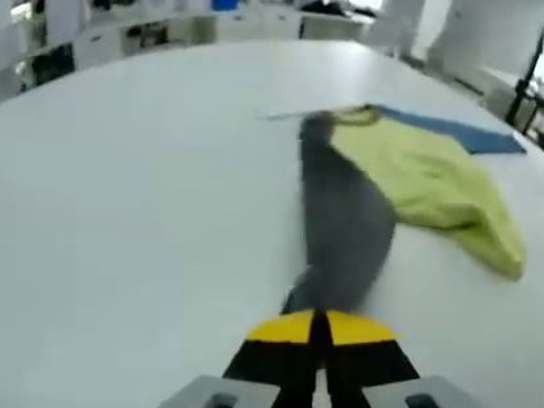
(1) Estimate the distance between the camera and the spot at pixel <489, 121>.
Solution: 599 millimetres
(2) What's the distance from my viewpoint to the spot at pixel <148, 217>?
Solution: 288 millimetres
(3) What is the Euclidean distance between the spot at pixel <214, 20> and the spot at pixel <102, 124>?
Solution: 1994 millimetres
(4) Which is the closer of the two, the spot at pixel <187, 253> or the spot at pixel <518, 175>?
Solution: the spot at pixel <187, 253>
(5) Estimate how far the spot at pixel <148, 217> lies from the spot at pixel <518, 175> in the physical scene.
Solution: 659 millimetres
(6) camera to the spot at pixel <300, 183> distance pls
Solution: 340 millimetres
